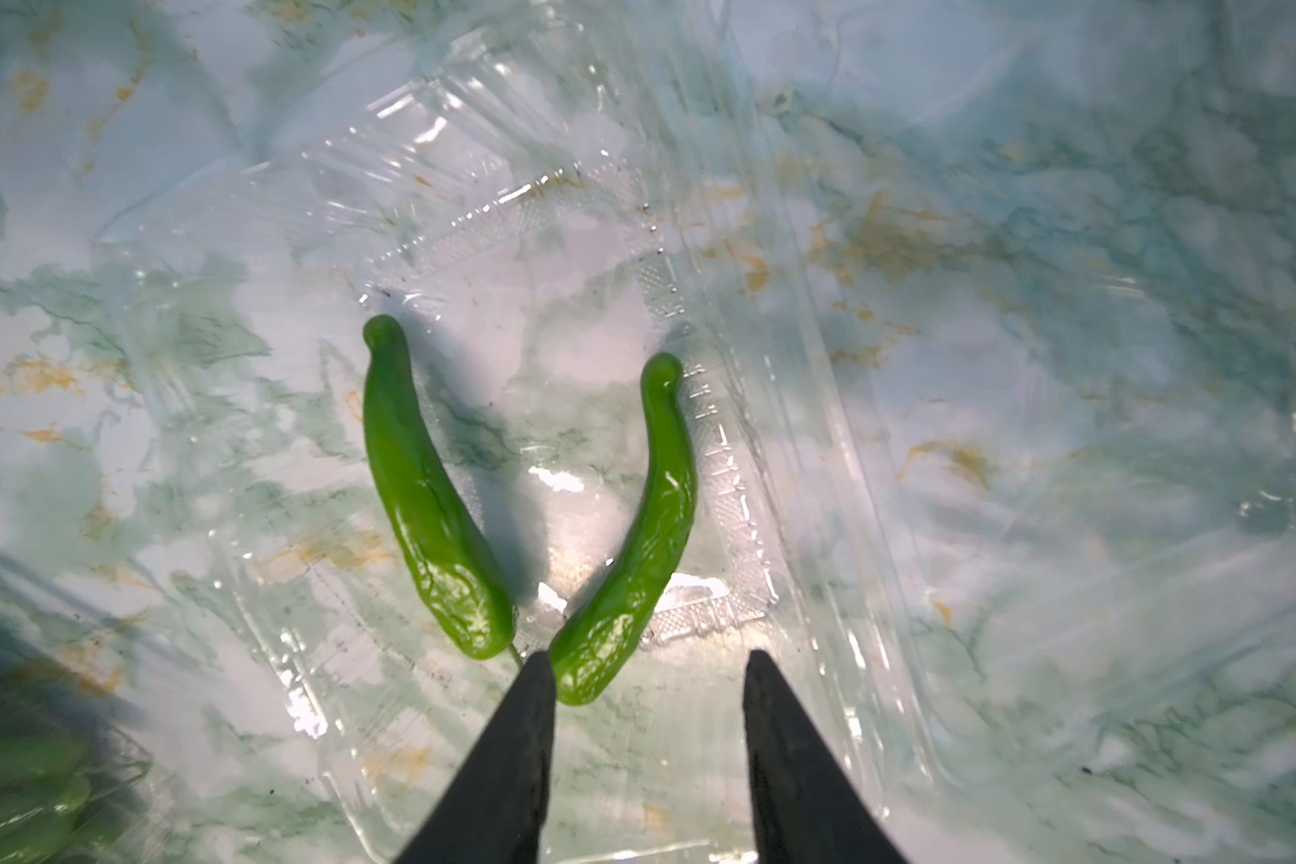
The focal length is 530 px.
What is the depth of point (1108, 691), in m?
0.148
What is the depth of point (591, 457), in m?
0.163
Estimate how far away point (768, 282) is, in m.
0.146
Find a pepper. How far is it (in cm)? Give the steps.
Position in the image: (644, 524)
Opposite edges: (582, 704), (681, 409)
Size in the image = √((681 − 582)² + (704 − 409)²) = 311 px
Physical size ≈ 9.0 cm
Distance = focal length × physical size / size in the image = 530 × 9.0 / 311 = 15.3 cm
